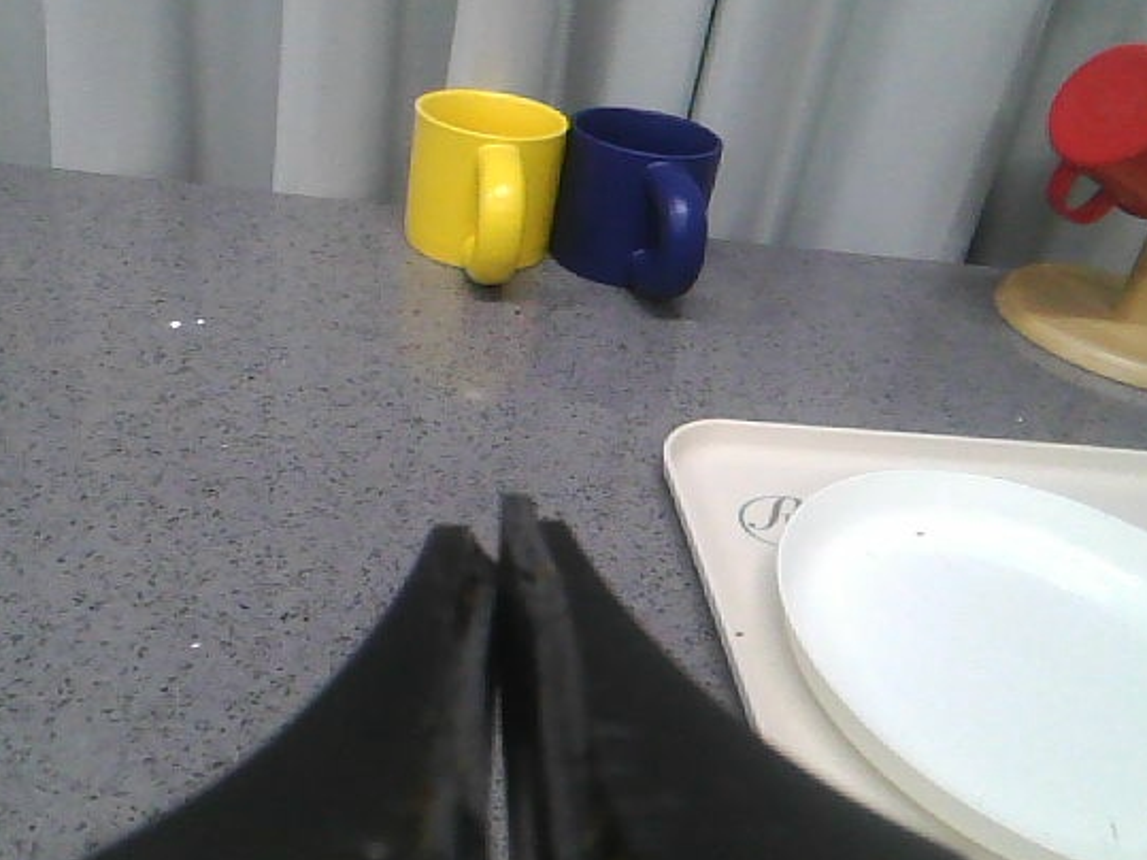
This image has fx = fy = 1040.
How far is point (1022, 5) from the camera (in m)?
0.614
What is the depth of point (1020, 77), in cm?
64.5
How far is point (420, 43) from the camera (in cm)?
64.1
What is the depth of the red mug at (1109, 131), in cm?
54.3
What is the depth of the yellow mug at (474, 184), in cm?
59.5
